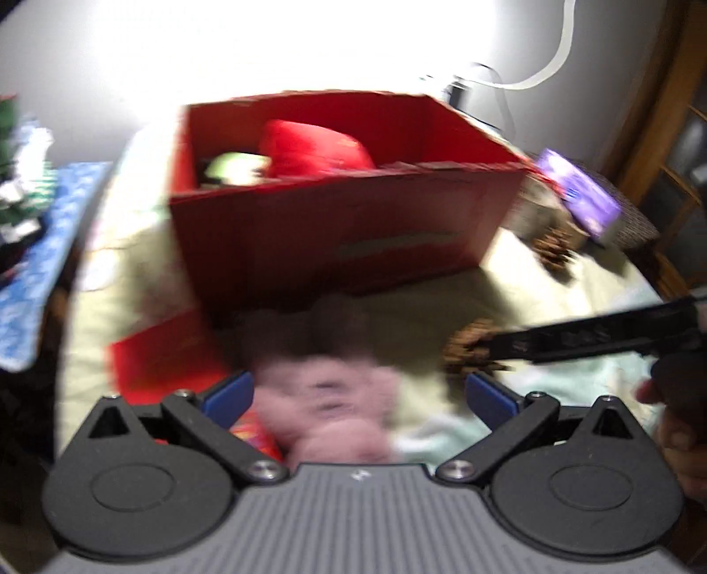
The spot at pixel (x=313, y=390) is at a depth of 196 millimetres.
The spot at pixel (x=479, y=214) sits 279 millimetres from the camera.
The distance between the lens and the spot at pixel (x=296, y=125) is 284 millimetres.
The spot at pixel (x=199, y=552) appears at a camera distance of 34 millimetres.
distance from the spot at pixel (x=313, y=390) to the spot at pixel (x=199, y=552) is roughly 163 millimetres
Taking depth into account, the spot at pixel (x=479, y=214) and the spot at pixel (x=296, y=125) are 193 millimetres apart.
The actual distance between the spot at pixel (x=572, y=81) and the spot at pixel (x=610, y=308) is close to 964 millimetres.
